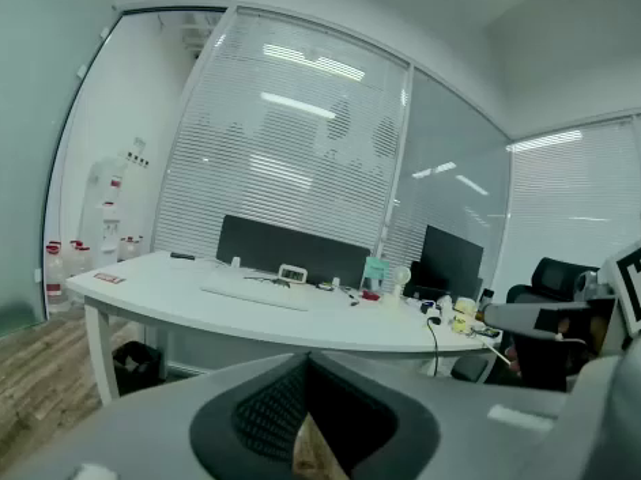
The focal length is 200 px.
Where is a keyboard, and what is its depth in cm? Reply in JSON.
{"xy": [226, 282], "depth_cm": 68.9}
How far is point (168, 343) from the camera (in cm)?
91.5
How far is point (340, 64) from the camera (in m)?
1.022
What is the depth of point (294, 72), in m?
0.972
